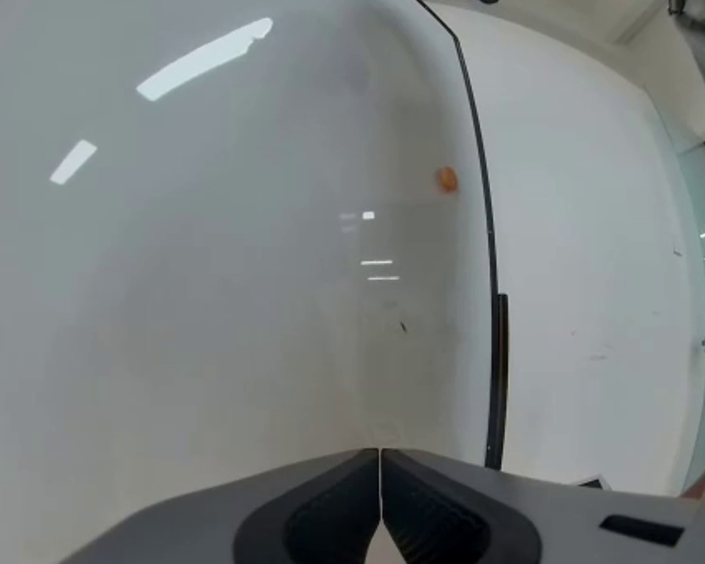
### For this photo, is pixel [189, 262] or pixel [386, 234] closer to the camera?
Pixel [189, 262]

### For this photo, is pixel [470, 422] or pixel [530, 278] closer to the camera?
Pixel [470, 422]

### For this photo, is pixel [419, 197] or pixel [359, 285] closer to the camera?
Pixel [359, 285]

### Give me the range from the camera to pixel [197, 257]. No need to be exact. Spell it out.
Thirteen centimetres

